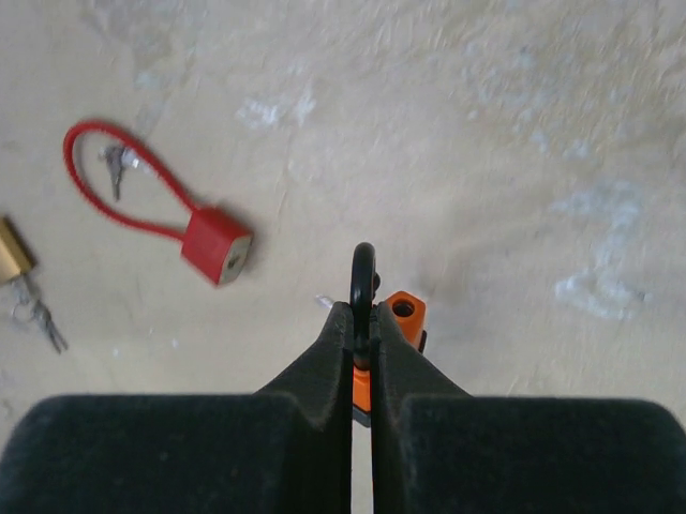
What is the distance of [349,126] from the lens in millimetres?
211

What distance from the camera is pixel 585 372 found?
20.4 cm

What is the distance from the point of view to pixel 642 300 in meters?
0.182

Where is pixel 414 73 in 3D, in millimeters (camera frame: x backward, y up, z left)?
(-190, 75, -29)

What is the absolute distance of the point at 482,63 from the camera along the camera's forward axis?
0.177m

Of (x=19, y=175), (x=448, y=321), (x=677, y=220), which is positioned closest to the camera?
(x=677, y=220)

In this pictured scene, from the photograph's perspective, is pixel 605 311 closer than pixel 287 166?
Yes

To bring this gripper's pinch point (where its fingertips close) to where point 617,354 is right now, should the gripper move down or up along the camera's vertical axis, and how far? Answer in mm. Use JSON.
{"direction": "down", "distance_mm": 25}

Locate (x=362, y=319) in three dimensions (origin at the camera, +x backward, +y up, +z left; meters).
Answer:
(-0.127, -0.017, -0.006)

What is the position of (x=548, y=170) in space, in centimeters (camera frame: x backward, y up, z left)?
(-18.0, 3.4, -8.1)

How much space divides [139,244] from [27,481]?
0.296m

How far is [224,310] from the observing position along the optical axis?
0.294 metres

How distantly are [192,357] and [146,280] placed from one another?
0.061 m

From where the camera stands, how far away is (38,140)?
31.1 cm

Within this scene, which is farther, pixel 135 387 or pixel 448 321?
pixel 135 387

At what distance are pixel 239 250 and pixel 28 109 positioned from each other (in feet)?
0.580

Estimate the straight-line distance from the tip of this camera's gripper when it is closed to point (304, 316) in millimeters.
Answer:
121

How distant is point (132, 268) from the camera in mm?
319

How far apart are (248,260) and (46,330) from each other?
0.240 metres

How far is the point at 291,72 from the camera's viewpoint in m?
0.214

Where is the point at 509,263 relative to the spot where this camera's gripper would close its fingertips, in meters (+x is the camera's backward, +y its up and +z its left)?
(-0.052, 0.015, -0.067)

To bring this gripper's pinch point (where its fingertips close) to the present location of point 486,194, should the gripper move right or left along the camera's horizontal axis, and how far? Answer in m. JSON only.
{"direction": "right", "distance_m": 0.054}

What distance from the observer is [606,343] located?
19.5cm

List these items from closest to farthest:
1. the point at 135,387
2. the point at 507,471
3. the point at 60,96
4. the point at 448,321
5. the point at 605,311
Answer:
the point at 507,471 → the point at 605,311 → the point at 448,321 → the point at 60,96 → the point at 135,387

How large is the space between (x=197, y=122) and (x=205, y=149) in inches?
0.55

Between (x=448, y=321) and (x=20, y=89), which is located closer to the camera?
(x=448, y=321)

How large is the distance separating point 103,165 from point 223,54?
4.70 inches
